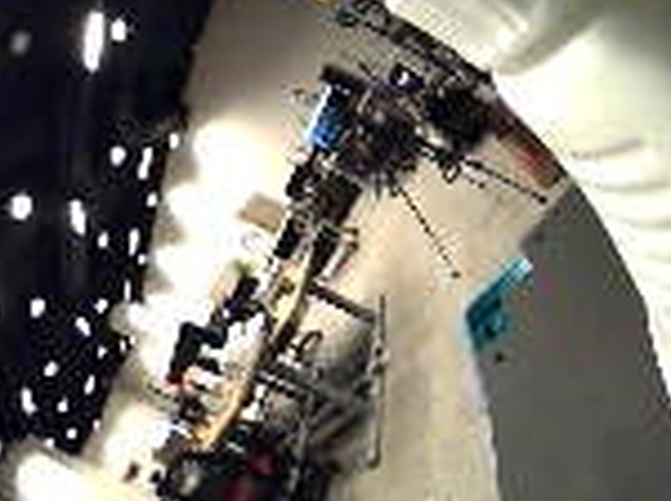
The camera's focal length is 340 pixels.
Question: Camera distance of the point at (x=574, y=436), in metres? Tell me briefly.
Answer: 0.18 meters.

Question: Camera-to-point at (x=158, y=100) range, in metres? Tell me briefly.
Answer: Somewhere near 5.24 meters.

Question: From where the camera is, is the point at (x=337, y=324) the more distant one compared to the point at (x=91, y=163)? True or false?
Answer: false

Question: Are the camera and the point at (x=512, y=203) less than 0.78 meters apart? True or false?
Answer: false

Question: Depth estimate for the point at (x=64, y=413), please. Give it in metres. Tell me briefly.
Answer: Maybe 5.24 meters.

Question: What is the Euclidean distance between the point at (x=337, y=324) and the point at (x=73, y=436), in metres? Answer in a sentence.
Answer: That's roughly 7.18 meters.

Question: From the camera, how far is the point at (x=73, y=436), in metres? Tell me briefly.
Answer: 5.52 meters from the camera.

